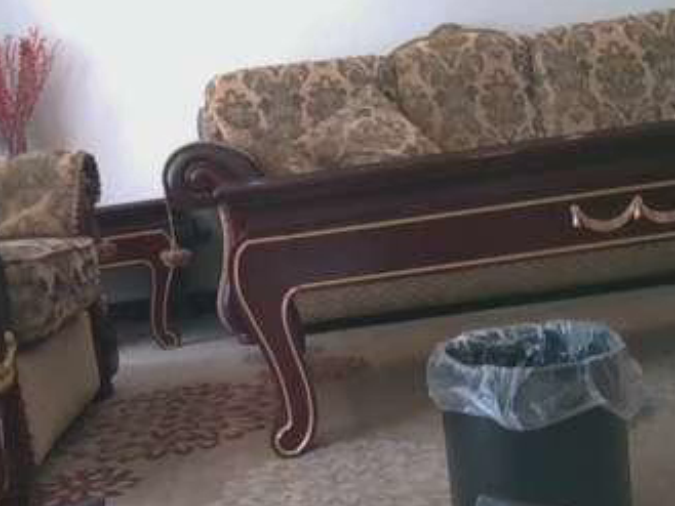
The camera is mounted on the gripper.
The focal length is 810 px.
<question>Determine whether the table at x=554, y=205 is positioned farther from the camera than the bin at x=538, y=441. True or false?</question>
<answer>true</answer>
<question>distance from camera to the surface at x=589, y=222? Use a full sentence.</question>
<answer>The distance from the camera to the surface at x=589, y=222 is 4.9 feet.</answer>
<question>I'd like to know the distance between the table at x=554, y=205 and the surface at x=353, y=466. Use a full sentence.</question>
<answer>Taking depth into account, the table at x=554, y=205 and the surface at x=353, y=466 are 1.9 feet apart.</answer>
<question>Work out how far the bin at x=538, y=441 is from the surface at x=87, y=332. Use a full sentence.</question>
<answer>The surface at x=87, y=332 lies at a distance from the bin at x=538, y=441 of about 4.4 feet.</answer>
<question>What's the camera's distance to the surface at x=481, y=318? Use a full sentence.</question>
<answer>Relative to the camera, the surface at x=481, y=318 sits at a depth of 8.4 feet.</answer>
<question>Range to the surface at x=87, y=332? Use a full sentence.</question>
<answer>The depth of the surface at x=87, y=332 is 6.4 feet.</answer>
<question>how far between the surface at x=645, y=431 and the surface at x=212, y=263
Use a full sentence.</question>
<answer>Between the surface at x=645, y=431 and the surface at x=212, y=263, the distance is 6.4 feet.</answer>
